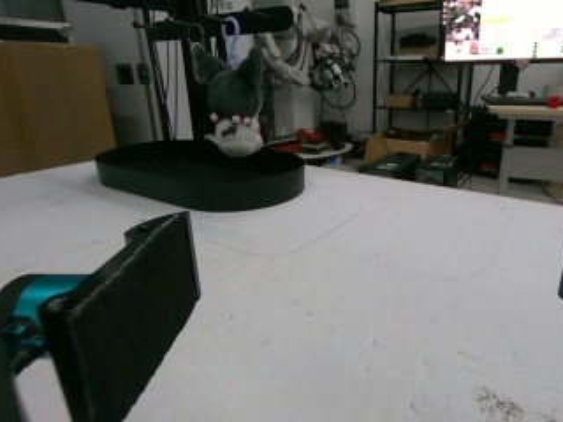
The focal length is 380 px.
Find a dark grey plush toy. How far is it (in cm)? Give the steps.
Pixel: (234, 83)
Endpoints: (224, 151), (228, 65)
Span in pixels = √((228 - 224)² + (151 - 65)²) = 86 px
Actual span ≈ 10.2 cm
Depth = focal length · actual span / span in pixels = 380 · 10.2 / 86 = 45.1 cm
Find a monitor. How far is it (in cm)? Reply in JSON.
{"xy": [500, 30], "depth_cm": 153.4}
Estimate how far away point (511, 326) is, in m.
0.214
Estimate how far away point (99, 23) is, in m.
2.223
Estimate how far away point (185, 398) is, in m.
0.168
